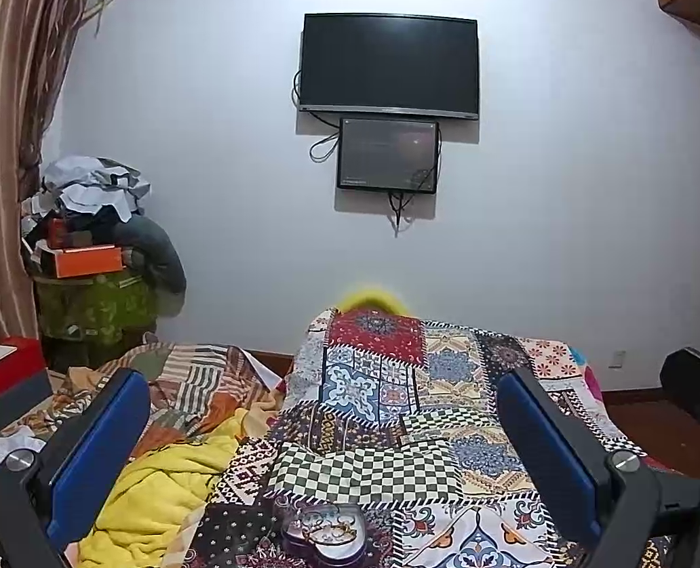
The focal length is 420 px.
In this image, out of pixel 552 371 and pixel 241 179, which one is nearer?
pixel 552 371

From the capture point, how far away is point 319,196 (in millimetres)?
1716

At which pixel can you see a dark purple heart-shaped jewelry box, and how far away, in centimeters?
[326, 539], 41.0 centimeters

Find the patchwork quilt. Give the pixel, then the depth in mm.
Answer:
(465, 556), 407 mm

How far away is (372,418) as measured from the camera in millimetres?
808

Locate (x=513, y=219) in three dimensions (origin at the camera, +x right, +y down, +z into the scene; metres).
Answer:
(0.698, -0.265, 1.660)

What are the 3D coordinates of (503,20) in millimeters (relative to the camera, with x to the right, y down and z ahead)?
(693, -1127, 1463)

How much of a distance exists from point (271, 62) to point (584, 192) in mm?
1488

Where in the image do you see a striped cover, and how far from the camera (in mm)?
[201, 394], 1069 mm

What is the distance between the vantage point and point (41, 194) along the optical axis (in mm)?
1540

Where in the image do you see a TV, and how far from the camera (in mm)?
(389, 65), 1504 mm

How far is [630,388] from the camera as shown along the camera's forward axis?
5.869 feet

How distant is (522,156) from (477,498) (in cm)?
148.6

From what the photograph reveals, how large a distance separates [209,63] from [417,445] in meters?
1.756

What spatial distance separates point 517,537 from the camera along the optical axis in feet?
1.387

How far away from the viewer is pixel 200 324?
1901mm

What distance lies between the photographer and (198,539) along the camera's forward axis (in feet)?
1.384

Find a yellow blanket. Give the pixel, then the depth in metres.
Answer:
(146, 522), 0.459 metres

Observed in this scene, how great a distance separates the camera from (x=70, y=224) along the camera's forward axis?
4.600 feet

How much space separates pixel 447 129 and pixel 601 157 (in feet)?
2.399

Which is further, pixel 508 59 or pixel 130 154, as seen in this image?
pixel 130 154

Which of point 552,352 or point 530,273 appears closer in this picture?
point 552,352
